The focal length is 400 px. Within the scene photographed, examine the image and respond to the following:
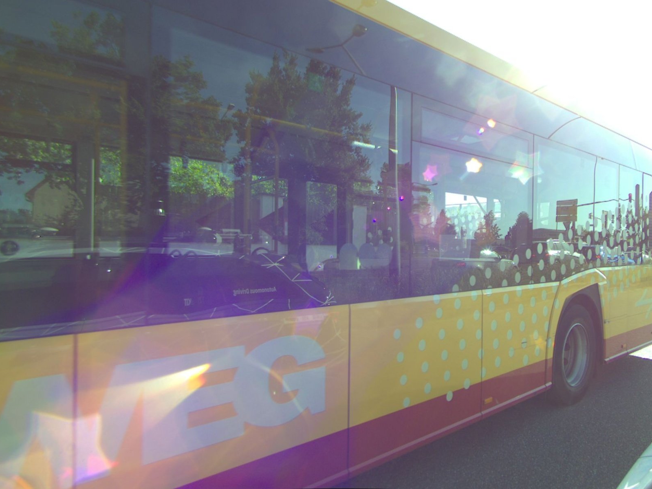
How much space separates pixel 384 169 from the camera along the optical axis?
5176 mm

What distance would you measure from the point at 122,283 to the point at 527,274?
355cm

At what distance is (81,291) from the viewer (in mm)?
3514

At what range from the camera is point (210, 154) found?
4.16 m

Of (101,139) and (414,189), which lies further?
(101,139)

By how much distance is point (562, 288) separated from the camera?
11.6 feet

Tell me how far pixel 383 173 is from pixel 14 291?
13.5 feet

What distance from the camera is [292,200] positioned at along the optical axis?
15.8 feet

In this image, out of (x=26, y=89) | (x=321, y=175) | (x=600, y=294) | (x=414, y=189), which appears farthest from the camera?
(x=600, y=294)

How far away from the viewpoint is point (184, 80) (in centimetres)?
158

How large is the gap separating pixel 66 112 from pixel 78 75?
1.17 meters

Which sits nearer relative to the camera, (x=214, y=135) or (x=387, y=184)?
(x=214, y=135)

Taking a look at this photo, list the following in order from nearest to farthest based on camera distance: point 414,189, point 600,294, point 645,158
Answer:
point 414,189
point 600,294
point 645,158

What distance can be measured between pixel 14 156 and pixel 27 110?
741 millimetres

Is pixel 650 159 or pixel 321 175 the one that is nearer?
pixel 321 175

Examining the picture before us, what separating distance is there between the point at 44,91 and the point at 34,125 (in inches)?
17.6

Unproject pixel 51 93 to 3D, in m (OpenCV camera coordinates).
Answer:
(-1.98, -1.05, 3.00)

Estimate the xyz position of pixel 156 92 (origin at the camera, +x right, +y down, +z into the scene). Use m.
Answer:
(-0.63, -0.55, 1.53)

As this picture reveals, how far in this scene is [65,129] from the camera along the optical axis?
3395 millimetres

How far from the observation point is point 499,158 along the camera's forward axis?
296 cm

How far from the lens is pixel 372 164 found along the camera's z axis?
481 cm

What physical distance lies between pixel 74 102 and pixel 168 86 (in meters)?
2.00

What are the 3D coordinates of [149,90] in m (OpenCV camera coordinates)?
(-0.65, -0.55, 1.52)
